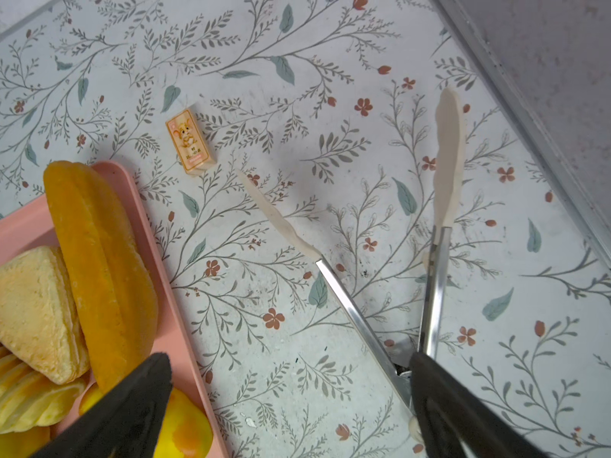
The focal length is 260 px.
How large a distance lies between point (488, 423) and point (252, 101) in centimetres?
27.8

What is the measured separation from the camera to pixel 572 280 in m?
0.218

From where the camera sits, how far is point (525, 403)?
0.213m

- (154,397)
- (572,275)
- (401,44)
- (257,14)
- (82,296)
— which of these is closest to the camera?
(154,397)

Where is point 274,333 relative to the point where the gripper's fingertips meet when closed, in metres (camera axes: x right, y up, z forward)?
(-0.022, -0.041, 0.141)

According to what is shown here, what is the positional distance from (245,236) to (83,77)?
278 mm

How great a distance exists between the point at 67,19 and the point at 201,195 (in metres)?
0.294

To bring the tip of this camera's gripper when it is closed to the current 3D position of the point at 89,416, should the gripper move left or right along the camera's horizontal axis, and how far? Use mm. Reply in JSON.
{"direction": "left", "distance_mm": 48}

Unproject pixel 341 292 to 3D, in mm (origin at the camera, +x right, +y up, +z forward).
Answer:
(30, -52, 229)

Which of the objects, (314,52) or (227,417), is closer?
(227,417)

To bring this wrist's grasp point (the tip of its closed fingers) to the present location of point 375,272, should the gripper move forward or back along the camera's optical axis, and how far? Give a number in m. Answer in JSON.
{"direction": "forward", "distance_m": 0.138}

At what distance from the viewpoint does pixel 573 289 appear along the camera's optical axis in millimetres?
217

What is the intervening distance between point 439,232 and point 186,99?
0.909 ft

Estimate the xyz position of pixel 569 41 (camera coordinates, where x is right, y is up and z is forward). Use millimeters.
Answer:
(221, 148, 225)

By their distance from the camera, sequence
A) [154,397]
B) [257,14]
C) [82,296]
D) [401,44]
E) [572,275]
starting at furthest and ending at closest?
[257,14], [401,44], [572,275], [82,296], [154,397]

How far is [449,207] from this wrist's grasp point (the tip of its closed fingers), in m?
0.153

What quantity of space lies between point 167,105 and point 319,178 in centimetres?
18.9

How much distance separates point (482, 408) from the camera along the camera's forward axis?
0.072 meters

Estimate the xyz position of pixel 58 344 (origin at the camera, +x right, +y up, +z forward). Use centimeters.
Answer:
(-20.2, -8.9, 19.9)

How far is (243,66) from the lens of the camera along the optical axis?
0.268 m

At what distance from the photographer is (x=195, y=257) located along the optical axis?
0.252 m

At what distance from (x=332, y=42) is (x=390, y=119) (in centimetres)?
9.8

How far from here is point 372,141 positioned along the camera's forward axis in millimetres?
245

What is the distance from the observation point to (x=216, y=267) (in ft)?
0.815

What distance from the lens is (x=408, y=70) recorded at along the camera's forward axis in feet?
0.815

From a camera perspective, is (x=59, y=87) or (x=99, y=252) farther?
(x=59, y=87)

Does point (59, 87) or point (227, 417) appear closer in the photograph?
point (227, 417)
